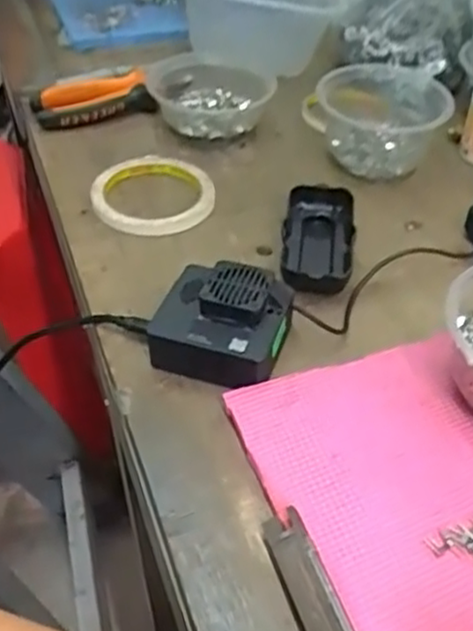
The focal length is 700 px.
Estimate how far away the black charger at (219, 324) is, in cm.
45.3
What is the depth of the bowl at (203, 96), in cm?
64.8
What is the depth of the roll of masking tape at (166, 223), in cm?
57.9
